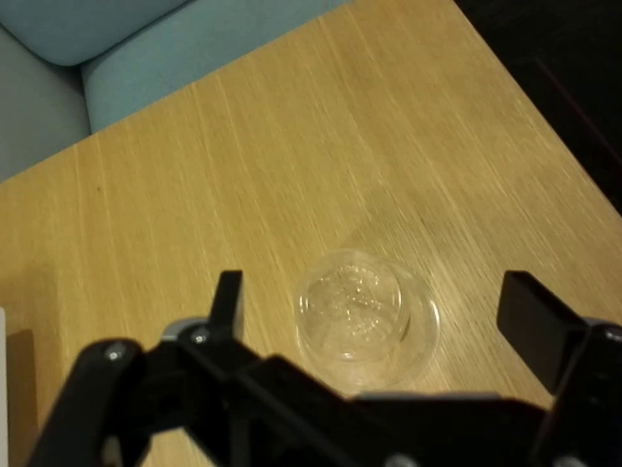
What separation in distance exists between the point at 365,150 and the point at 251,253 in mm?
116

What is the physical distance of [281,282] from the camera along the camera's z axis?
0.345 meters

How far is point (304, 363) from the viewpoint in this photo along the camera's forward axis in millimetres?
319

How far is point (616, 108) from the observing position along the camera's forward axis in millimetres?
1125

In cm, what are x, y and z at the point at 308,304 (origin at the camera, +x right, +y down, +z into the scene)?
(-0.2, 5.0, 33.4)

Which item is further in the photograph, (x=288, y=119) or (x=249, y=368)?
(x=288, y=119)

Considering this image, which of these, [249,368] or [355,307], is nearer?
[249,368]

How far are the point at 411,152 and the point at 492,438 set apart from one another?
28.6 centimetres

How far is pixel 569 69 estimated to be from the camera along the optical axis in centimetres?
118.3

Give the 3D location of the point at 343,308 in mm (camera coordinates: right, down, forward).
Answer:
(22, 51, 326)

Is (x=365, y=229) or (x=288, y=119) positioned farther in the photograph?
(x=288, y=119)

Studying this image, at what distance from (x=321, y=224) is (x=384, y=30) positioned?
17.5 cm

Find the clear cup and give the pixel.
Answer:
(364, 321)

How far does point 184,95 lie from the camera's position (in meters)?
0.431

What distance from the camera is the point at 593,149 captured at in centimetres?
110.4

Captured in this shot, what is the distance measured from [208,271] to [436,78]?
0.228 meters

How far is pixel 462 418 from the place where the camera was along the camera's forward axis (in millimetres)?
92

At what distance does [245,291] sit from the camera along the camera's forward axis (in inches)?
13.77
